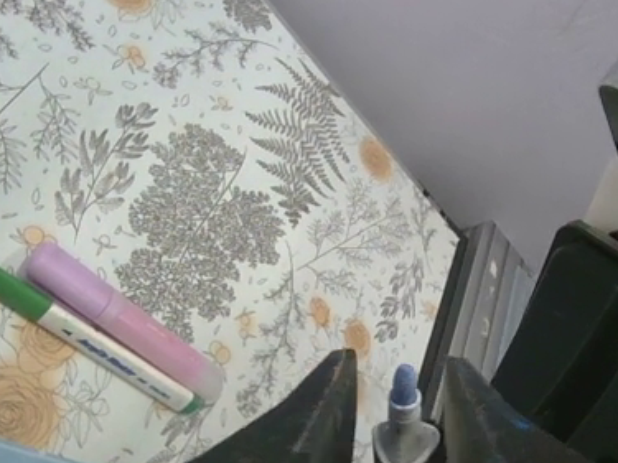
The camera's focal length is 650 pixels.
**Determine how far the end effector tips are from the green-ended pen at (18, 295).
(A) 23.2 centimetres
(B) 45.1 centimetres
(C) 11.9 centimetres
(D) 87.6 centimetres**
A

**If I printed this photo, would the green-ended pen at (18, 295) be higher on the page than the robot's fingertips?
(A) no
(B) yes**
B

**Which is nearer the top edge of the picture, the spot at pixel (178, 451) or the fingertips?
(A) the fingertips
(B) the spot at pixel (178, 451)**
A

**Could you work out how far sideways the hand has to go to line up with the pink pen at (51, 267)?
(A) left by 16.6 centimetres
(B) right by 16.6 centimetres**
A

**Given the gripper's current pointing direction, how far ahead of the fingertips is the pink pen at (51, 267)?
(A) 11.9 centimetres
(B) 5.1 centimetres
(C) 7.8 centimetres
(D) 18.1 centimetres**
A

